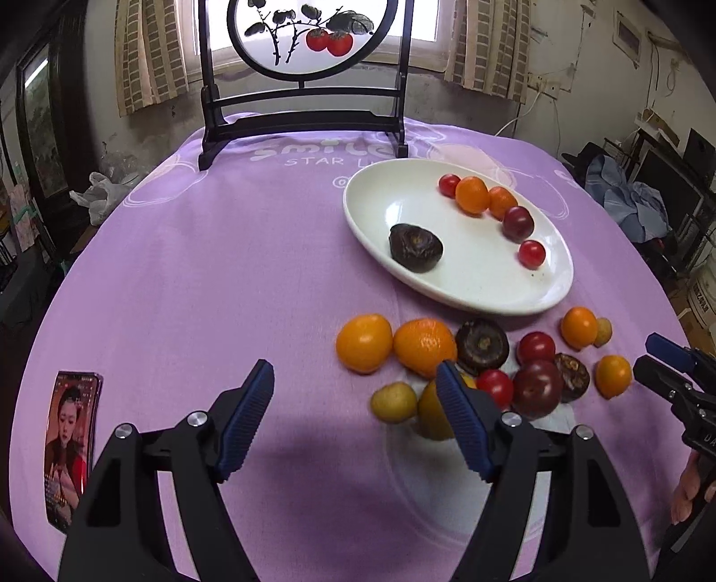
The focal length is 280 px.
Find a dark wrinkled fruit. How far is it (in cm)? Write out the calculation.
Location: (416, 247)
Opposite edges: (389, 238), (439, 258)
Span in pixels = sqrt((439 - 389)^2 + (258 - 238)^2) = 54 px
Physical span ≈ 4.5 cm
Depth = focal length * physical span / span in pixels = 280 * 4.5 / 54 = 23.3 cm
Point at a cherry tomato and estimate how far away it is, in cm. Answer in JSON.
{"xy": [496, 383], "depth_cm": 15.0}
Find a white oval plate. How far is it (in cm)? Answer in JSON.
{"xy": [478, 273], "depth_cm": 23.7}
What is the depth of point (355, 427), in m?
0.156
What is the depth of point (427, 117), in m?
0.934
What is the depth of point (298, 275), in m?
0.232
